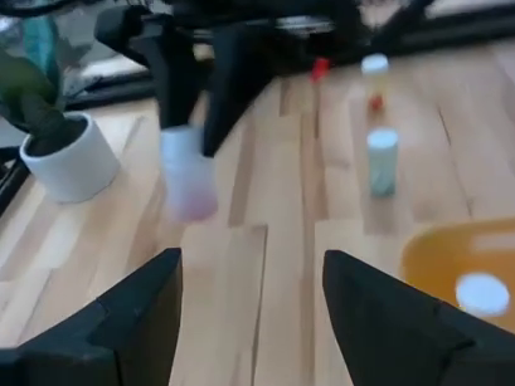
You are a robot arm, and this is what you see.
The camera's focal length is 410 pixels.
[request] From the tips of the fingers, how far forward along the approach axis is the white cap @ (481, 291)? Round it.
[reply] 10 cm.
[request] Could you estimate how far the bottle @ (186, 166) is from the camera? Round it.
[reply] 26 cm.
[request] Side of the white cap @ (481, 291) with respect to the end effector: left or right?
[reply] Right.
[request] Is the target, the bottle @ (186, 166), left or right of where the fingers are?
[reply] Left.
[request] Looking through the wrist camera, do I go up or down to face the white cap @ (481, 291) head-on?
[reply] Down.
